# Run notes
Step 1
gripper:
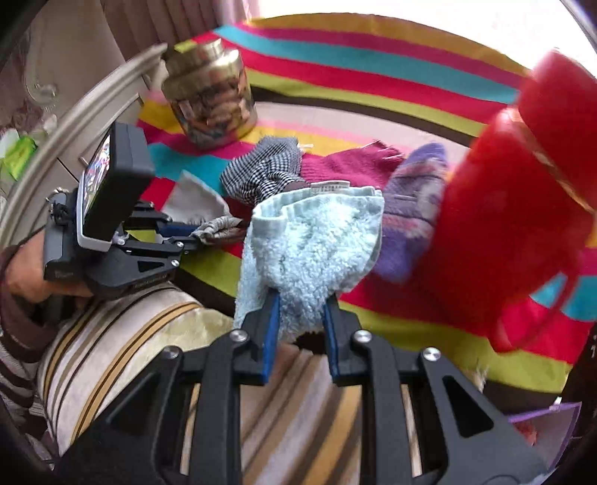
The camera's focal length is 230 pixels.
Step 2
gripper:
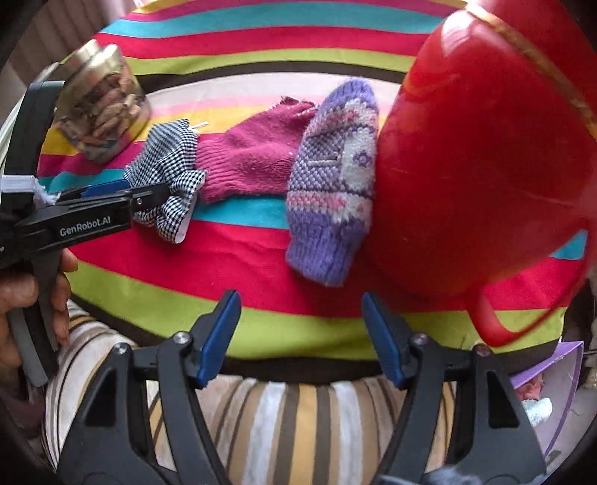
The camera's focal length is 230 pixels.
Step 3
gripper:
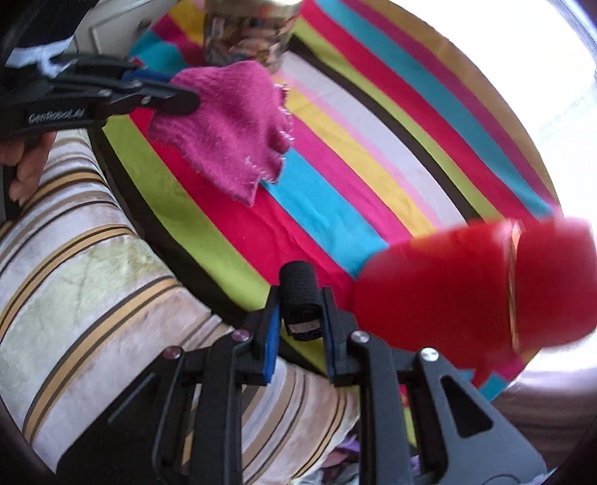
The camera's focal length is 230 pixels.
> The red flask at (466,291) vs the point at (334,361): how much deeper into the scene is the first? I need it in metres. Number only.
0.040
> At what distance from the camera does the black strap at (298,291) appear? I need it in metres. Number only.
0.107
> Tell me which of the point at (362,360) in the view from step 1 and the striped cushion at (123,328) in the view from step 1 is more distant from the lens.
striped cushion at (123,328) in the view from step 1
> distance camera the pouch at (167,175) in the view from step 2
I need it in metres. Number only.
0.174
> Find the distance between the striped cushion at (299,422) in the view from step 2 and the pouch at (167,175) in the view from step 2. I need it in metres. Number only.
0.209
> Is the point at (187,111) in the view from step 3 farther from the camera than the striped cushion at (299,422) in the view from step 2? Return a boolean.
true
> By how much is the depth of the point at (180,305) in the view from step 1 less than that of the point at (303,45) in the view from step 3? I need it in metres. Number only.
0.178
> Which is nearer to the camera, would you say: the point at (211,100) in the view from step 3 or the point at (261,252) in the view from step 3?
point at (211,100) in the view from step 3
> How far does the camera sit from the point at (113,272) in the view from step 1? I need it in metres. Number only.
0.130
